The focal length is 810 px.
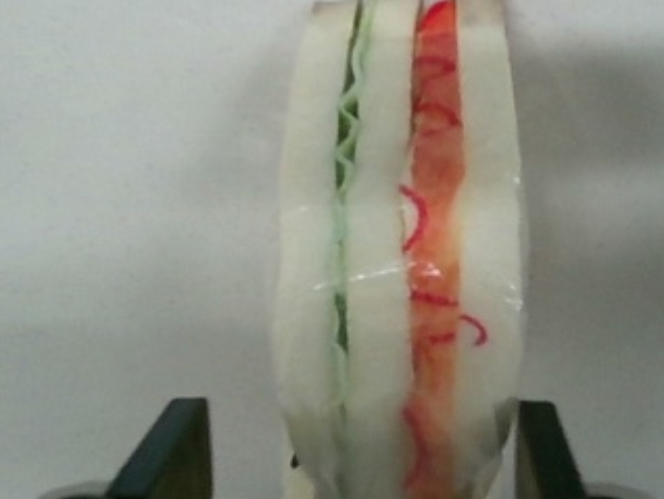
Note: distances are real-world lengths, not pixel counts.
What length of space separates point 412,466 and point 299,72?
0.277ft

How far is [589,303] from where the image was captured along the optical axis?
0.214 metres

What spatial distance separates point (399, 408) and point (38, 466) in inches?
6.26

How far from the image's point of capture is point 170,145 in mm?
216

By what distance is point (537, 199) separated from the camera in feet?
0.675

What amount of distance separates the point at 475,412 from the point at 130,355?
5.13 inches

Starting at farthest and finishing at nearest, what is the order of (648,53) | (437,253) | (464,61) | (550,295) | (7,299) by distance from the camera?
(7,299) → (550,295) → (648,53) → (464,61) → (437,253)

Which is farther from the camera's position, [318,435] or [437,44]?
[437,44]

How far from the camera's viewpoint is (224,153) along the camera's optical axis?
0.214 meters

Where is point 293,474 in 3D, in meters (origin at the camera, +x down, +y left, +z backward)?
(0.042, 0.007, -0.159)

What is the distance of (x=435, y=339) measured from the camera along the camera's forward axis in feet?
0.443

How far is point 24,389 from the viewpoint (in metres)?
0.249

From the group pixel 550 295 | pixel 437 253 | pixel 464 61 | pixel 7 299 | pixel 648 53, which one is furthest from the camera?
pixel 7 299

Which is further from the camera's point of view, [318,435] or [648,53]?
[648,53]

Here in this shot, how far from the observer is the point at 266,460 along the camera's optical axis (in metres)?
0.247

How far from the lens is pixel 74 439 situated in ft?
0.830

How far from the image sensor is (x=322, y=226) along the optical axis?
0.143 meters

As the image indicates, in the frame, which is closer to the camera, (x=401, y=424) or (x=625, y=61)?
(x=401, y=424)

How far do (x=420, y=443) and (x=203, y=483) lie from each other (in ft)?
0.151

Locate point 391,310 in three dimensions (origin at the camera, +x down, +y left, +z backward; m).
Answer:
(0.010, -0.010, -0.136)

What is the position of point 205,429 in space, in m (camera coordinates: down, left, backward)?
(0.033, 0.023, -0.160)

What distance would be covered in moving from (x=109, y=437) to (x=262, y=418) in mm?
46

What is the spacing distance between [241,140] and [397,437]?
0.329ft
